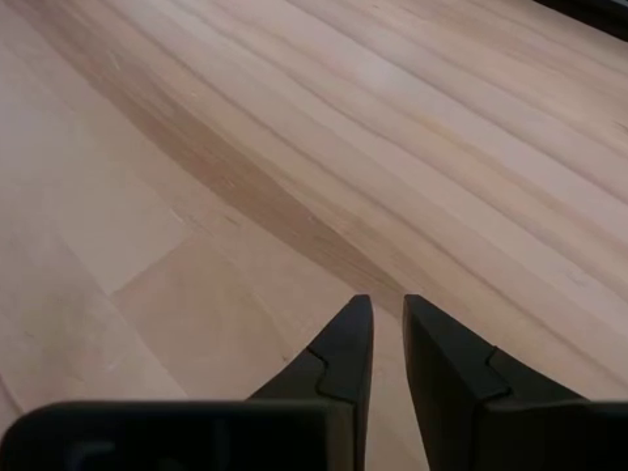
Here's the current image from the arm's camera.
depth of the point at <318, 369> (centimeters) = 6.7
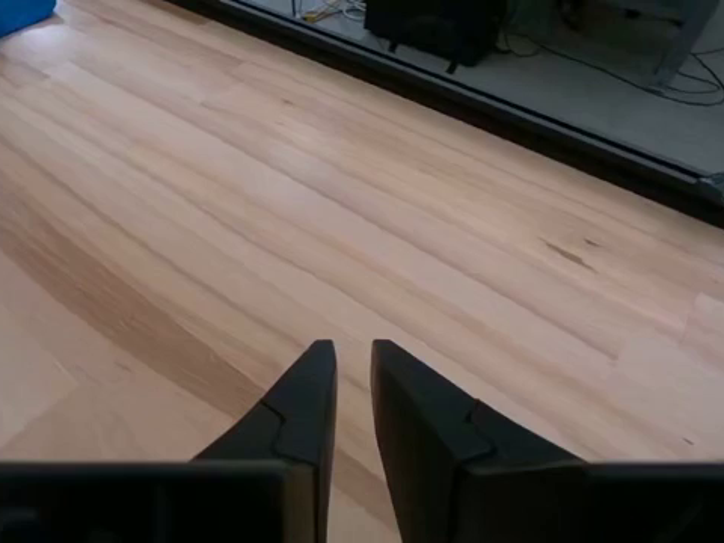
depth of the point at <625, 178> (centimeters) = 33.2
